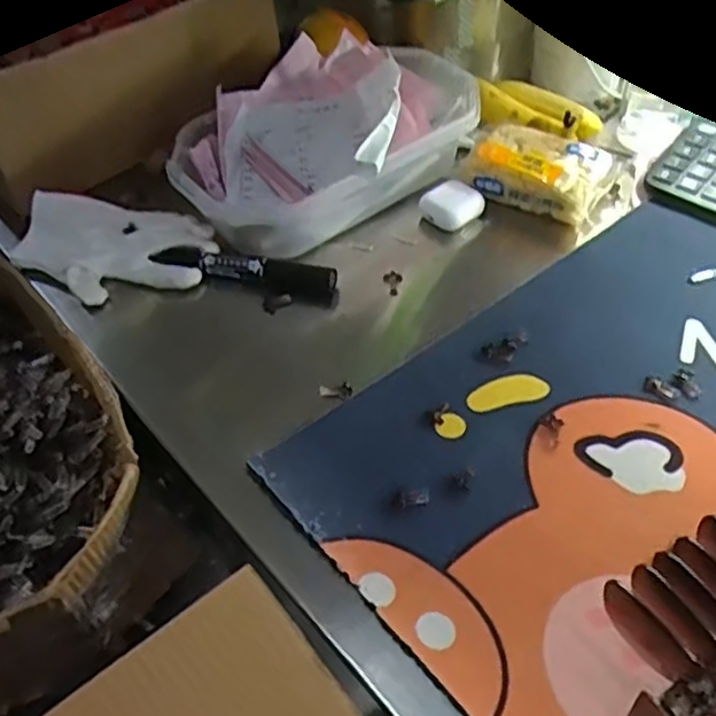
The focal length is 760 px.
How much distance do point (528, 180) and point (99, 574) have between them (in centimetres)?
44.3

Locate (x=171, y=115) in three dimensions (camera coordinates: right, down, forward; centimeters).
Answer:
(-18.8, -24.5, 76.9)

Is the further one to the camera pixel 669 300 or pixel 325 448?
pixel 669 300

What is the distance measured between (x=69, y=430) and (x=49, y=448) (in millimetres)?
20

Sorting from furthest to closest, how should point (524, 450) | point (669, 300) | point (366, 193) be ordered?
point (366, 193) > point (669, 300) > point (524, 450)

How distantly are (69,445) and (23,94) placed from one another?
0.318 meters

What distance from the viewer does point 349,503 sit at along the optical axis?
462 mm

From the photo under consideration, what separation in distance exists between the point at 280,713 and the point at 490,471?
0.608 ft

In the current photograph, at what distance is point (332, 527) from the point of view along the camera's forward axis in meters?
0.453

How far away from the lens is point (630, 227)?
24.69 inches

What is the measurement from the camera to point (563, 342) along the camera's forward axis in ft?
1.788

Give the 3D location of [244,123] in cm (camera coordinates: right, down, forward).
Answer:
(-10.0, -20.8, 67.6)

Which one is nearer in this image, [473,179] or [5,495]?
[5,495]

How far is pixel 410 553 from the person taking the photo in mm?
444

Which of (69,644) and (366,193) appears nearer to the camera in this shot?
(69,644)

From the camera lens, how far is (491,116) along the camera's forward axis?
0.727 meters

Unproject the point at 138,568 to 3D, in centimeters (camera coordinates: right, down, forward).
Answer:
(-15.5, 14.9, 53.9)

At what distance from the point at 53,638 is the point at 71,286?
29.9 cm

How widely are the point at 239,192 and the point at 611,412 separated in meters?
0.345

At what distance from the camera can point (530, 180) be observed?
2.066 feet

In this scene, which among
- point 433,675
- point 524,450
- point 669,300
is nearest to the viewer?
point 433,675

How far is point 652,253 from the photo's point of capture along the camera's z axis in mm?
599

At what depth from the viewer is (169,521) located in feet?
1.857
